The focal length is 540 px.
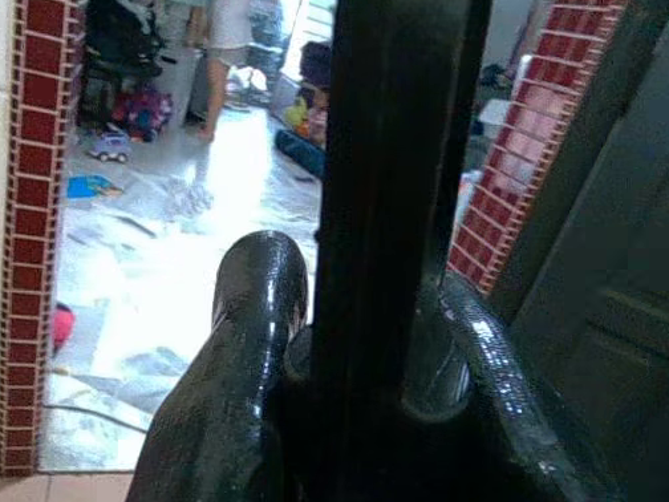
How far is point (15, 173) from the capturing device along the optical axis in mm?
755

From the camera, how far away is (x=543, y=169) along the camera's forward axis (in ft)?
3.46

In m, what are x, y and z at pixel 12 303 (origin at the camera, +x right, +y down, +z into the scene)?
(-0.515, 0.084, 0.840)

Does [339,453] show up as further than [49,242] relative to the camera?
No

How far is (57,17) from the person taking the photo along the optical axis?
681 millimetres

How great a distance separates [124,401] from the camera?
1205 mm

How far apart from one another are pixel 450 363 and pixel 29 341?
0.97 m

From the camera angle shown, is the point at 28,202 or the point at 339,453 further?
the point at 28,202

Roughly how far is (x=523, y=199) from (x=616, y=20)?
33.7 centimetres

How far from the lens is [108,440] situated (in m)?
1.10

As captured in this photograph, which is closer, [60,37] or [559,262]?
[60,37]

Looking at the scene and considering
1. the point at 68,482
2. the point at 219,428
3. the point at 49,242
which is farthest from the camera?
the point at 68,482

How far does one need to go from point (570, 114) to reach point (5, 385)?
43.60 inches

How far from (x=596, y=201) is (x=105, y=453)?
1.10 metres

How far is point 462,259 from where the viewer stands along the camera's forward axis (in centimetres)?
122.2

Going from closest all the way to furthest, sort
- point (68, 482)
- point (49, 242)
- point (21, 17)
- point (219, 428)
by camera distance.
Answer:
1. point (219, 428)
2. point (21, 17)
3. point (49, 242)
4. point (68, 482)

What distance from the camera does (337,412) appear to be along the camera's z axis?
0.06m

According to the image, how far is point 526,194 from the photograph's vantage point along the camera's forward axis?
107.8 cm

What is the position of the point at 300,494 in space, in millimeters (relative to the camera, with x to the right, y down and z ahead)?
(-4, 29, 64)

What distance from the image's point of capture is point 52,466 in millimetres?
1002

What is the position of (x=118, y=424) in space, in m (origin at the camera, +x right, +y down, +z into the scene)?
(-0.469, 0.377, 1.143)

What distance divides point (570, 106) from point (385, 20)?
107.3 centimetres
